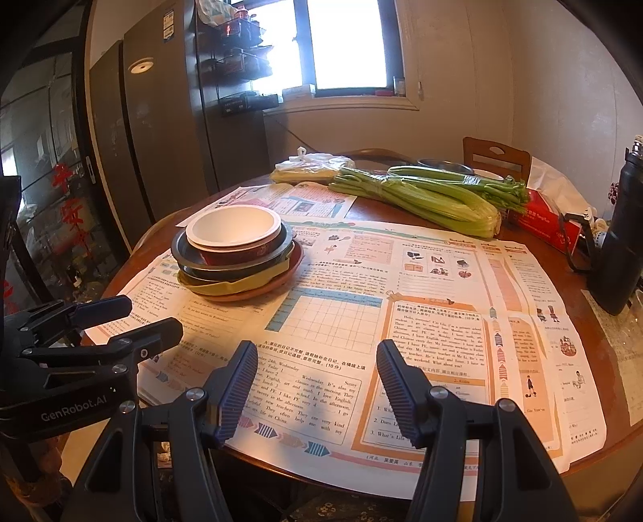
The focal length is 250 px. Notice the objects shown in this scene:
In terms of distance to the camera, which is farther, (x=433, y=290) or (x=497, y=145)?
(x=497, y=145)

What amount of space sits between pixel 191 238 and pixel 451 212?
0.395 m

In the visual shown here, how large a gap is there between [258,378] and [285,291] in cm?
11.7

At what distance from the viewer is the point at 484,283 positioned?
0.883ft

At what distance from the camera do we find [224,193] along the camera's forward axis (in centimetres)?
67.0

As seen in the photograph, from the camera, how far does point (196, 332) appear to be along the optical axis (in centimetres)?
24.5

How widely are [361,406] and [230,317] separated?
0.558 feet

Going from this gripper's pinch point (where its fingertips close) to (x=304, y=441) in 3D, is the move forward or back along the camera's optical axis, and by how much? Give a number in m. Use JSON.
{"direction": "forward", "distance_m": 0.024}

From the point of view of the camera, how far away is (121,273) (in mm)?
369

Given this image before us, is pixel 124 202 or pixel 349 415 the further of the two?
pixel 124 202

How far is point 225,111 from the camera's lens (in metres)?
0.868

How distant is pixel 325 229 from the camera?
409 mm

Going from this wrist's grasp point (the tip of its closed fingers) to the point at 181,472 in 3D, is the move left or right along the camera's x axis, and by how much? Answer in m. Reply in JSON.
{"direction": "left", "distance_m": 0.036}

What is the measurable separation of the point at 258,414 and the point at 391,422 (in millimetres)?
104

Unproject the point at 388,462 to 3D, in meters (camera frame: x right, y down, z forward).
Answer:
(0.049, 0.128, 0.135)

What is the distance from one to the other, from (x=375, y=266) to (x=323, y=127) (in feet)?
4.280

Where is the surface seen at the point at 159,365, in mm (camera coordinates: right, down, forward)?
(-167, 88, 208)

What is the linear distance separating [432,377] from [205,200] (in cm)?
69.1

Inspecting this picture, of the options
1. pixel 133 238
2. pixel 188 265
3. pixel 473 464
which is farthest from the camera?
pixel 133 238

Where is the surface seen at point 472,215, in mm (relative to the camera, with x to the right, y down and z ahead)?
(258, -110, 349)

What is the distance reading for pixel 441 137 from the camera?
1115 mm

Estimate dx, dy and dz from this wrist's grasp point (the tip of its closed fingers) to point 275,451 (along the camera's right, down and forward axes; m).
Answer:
(-0.033, 0.088, 0.018)

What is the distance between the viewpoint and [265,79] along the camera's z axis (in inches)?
44.84

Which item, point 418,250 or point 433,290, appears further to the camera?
point 418,250

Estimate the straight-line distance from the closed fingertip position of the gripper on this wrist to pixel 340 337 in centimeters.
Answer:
10.2

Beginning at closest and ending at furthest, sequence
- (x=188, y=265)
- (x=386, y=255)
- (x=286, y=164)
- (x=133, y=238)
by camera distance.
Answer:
(x=188, y=265)
(x=386, y=255)
(x=286, y=164)
(x=133, y=238)

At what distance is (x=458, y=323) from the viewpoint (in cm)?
22.6
